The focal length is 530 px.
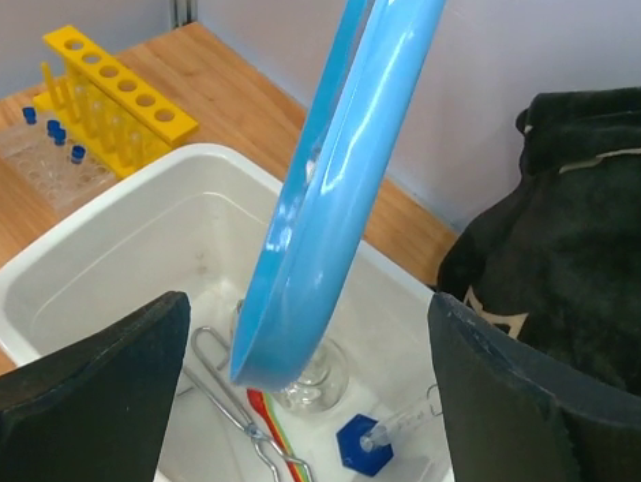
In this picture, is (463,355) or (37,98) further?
(37,98)

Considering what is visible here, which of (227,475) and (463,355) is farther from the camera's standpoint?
(227,475)

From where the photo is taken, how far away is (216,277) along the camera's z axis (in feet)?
1.93

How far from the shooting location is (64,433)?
0.08 m

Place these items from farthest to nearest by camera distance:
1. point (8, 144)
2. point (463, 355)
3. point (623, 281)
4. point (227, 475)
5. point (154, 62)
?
point (154, 62)
point (8, 144)
point (227, 475)
point (623, 281)
point (463, 355)

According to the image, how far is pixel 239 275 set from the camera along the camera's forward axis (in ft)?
1.87

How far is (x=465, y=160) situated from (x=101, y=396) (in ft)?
1.93

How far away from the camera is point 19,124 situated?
643 mm

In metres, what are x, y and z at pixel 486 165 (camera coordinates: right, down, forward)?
(0.193, -0.087, 0.612)

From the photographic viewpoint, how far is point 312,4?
0.66 meters

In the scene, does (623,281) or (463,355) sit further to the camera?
(623,281)

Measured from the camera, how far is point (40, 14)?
2.248 ft

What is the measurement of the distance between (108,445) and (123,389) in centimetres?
1.1

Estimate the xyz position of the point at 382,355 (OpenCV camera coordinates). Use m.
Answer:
(0.057, 0.106, 0.489)

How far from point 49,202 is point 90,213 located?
9.66 inches

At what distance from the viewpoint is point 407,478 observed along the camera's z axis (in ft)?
1.51

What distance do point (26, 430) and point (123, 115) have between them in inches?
23.03

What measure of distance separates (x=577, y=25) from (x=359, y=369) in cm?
37.6

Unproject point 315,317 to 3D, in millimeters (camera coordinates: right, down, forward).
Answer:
(-1, 21, 147)

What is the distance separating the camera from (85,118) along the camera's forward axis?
0.64m

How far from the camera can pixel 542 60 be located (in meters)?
0.50

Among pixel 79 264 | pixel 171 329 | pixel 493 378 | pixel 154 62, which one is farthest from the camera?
pixel 154 62

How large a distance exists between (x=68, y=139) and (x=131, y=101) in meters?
0.12
